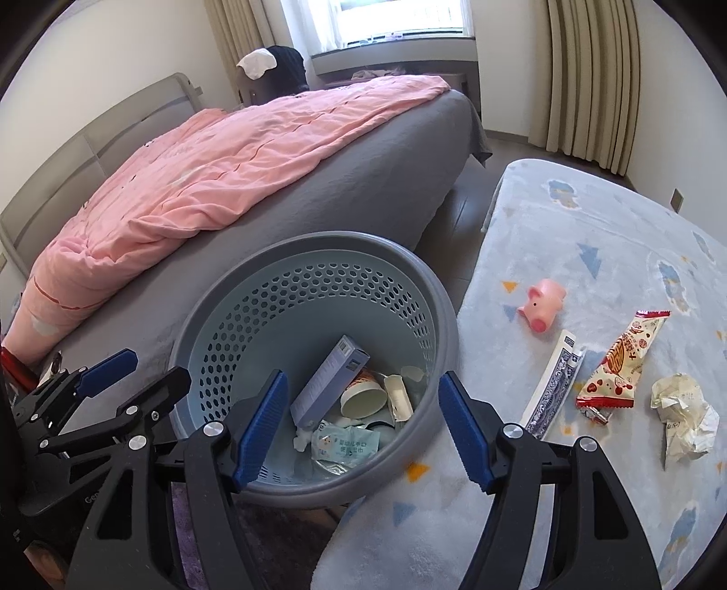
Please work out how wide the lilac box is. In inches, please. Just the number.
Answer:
1.9
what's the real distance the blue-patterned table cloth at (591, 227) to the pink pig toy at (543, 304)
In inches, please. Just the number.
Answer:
7.8
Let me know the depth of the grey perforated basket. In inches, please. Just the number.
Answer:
8.4
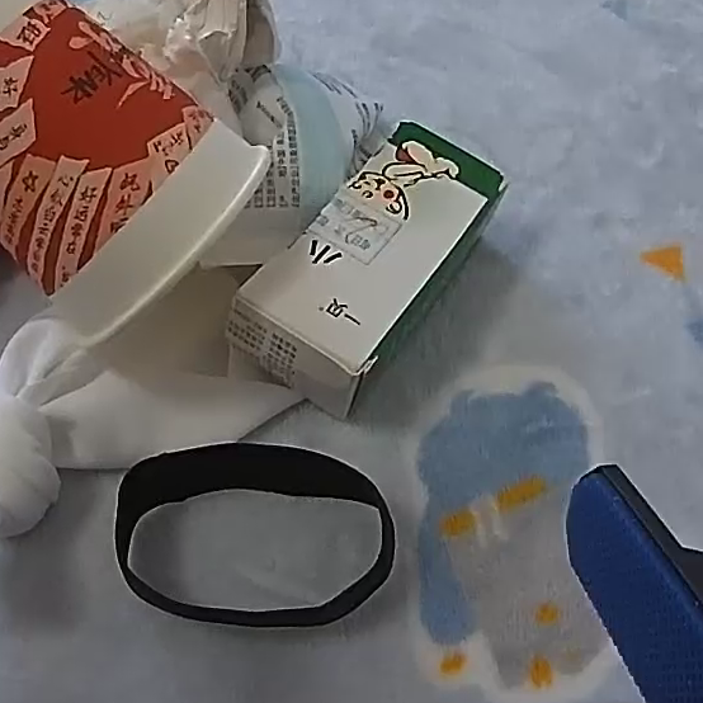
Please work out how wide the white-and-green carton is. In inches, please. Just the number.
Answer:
1.5
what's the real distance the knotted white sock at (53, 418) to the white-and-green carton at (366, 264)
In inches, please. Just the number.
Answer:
3.5
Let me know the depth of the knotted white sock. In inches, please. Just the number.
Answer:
7.6
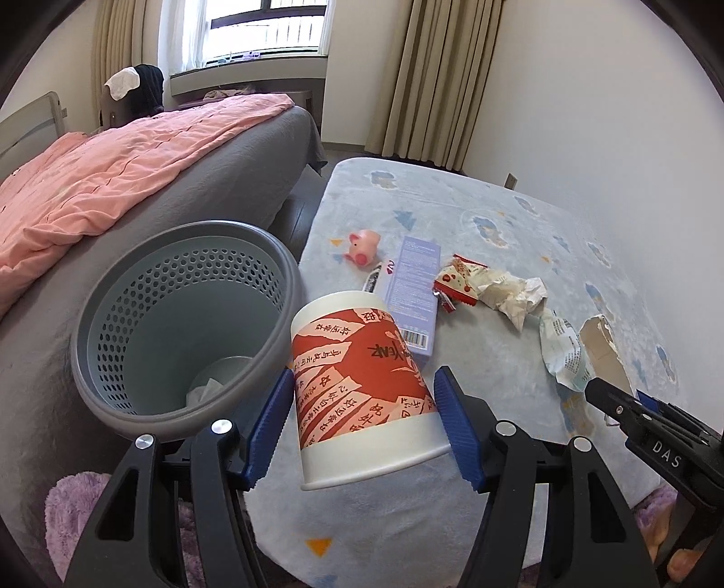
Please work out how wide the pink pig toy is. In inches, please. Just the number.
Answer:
1.2
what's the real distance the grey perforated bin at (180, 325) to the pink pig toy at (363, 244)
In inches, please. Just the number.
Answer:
11.8
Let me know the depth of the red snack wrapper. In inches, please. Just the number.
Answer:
9.6
